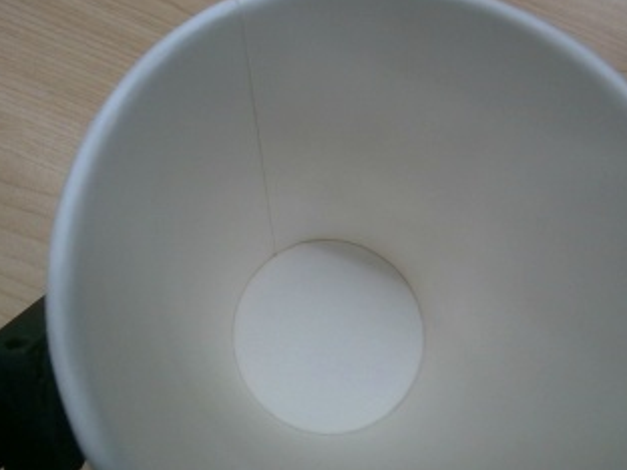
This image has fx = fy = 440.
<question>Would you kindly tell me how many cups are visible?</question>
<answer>There is one cup in view.</answer>
<question>Depth to the point at (611, 336), please. Answer in a sentence.</question>
<answer>From the viewpoint of this photo, the point at (611, 336) is 2.8 in away.</answer>
<question>At what distance from the camera does the point at (151, 15) appear? Answer in a sentence.</question>
<answer>The point at (151, 15) sits 7.3 in from the camera.</answer>
<question>what depth is the point at (19, 282) at
Answer in a sentence.</question>
<answer>The camera depth at the point at (19, 282) is 5.5 in.</answer>
<question>Can you tell me whether the point at (607, 332) or the single paper cup at pixel (336, 244) is closer to the camera? Answer in a sentence.</question>
<answer>Measured from the camera, the closer of the point at (607, 332) and the single paper cup at pixel (336, 244) is the point at (607, 332).</answer>
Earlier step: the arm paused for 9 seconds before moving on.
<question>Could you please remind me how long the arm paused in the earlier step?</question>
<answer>9 seconds</answer>
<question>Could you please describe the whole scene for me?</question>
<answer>The camera looks down into an empty white cup that fills most of the view, with a thin seam running down its inner wall to a round base. A light wood-grain surface shows around it, and part of a dark object is visible at the lower left edge.</answer>
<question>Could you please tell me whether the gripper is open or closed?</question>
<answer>Can't tell from this view</answer>
